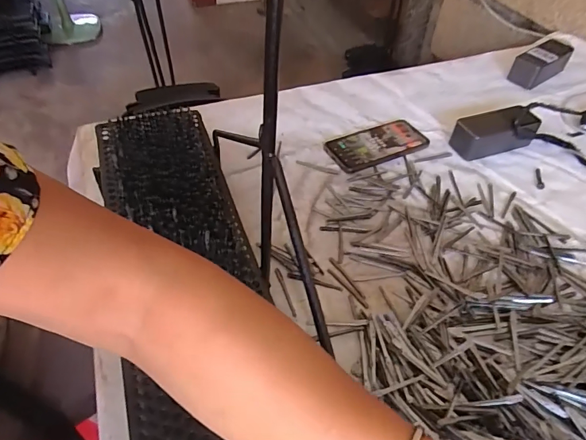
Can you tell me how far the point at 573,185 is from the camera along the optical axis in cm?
63.9

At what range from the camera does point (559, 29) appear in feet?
3.37

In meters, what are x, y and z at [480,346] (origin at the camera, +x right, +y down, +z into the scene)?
(0.199, 0.134, 0.446)

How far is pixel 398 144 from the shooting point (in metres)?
0.67

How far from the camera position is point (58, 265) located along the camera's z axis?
0.20 m

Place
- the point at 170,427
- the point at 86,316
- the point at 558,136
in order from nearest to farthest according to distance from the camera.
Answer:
the point at 86,316
the point at 170,427
the point at 558,136

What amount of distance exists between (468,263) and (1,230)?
0.49 m

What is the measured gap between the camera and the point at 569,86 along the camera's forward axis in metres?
0.84

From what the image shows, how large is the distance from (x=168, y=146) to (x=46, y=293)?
1.127 ft

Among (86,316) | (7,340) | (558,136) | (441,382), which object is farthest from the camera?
(558,136)

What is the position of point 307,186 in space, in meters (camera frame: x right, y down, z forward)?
(0.021, -0.049, 0.604)

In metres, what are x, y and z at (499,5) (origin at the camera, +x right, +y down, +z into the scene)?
(0.578, -0.601, 1.180)

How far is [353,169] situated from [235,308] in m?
0.43

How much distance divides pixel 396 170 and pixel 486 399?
34.6cm

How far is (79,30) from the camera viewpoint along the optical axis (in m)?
2.11

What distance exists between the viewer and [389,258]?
1.730 ft

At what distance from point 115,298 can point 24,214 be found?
6.0 cm

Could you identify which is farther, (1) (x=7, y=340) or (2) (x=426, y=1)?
(2) (x=426, y=1)

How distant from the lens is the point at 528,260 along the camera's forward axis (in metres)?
0.53

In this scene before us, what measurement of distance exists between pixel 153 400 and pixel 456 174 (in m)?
0.52

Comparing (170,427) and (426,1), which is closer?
(170,427)

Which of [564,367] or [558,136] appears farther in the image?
[558,136]

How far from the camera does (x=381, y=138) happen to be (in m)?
0.68
